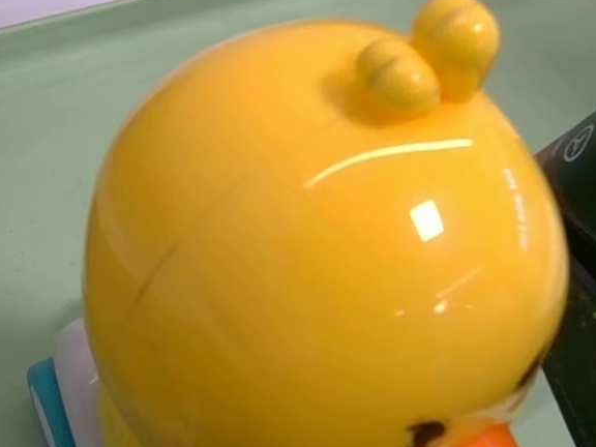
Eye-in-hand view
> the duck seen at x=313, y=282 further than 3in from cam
No.
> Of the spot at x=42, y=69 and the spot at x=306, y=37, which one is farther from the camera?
The spot at x=42, y=69.
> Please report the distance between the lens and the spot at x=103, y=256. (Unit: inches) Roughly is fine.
3in.
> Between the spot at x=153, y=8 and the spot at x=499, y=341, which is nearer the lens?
The spot at x=499, y=341.
